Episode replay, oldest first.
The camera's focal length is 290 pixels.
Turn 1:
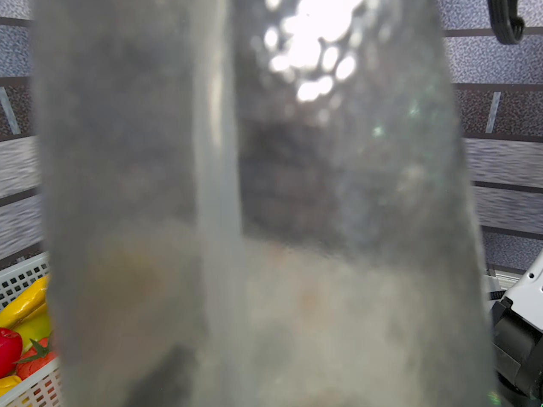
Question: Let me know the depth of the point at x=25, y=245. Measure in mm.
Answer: 595 mm.

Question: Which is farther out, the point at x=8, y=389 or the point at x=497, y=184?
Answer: The point at x=497, y=184.

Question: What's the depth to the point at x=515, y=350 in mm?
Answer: 281 mm.

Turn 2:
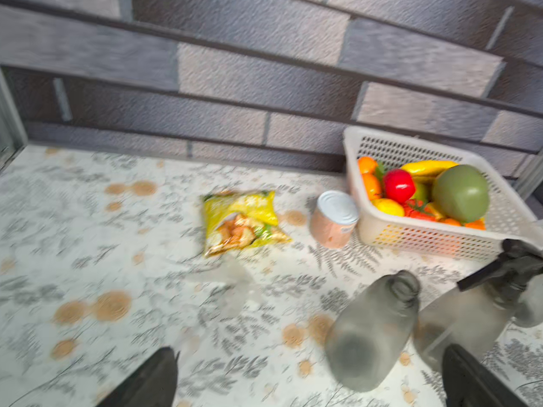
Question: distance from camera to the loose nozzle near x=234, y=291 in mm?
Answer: 410 mm.

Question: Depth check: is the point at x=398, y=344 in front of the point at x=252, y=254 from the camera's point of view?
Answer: Yes.

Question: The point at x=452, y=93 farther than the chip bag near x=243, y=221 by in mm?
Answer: 142 mm.

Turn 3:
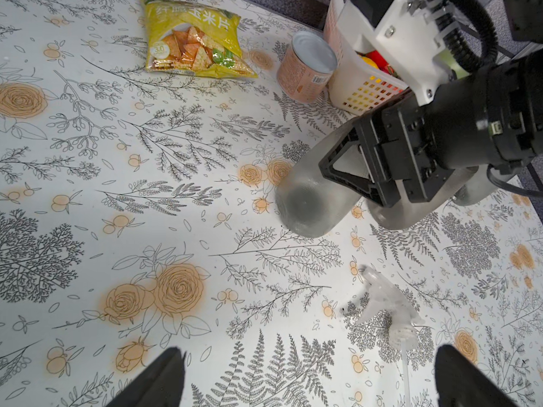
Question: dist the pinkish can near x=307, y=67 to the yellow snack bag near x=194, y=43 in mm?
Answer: 146 mm.

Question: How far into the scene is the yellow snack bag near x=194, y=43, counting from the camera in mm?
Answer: 353 mm.

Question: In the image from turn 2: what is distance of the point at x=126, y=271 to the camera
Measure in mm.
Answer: 409 mm.

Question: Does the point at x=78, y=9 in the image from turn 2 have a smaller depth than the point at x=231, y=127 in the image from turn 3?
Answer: No.

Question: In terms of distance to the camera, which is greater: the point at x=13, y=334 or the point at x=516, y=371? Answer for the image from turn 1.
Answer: The point at x=13, y=334.

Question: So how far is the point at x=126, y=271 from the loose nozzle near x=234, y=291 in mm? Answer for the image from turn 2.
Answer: 142 mm.

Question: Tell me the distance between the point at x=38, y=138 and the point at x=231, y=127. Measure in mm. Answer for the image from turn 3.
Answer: 184 mm.

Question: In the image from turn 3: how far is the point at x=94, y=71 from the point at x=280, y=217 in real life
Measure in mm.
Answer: 253 mm.

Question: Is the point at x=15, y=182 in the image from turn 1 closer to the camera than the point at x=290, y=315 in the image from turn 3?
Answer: No.

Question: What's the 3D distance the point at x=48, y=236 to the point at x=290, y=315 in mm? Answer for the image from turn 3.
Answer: 216 mm.

